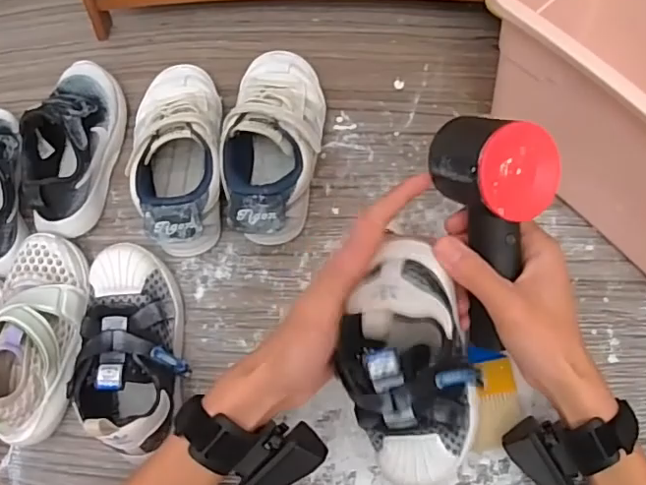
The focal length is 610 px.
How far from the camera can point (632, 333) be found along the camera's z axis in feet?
1.514

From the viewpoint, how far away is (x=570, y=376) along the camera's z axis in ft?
1.161

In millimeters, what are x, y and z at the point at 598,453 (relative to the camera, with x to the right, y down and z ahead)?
(183, 136, 352)

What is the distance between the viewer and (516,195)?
1.150ft

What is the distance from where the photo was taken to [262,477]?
372 mm

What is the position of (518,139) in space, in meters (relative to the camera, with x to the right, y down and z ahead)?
(0.116, -0.061, 0.342)

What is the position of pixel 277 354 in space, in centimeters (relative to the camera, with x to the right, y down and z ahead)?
(-2.5, 6.1, 32.9)

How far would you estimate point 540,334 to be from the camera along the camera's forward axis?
0.353m

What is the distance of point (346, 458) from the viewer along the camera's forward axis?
0.429 metres

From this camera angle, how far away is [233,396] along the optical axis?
0.344 meters

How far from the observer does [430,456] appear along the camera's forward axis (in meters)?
0.389

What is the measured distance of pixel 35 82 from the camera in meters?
0.596
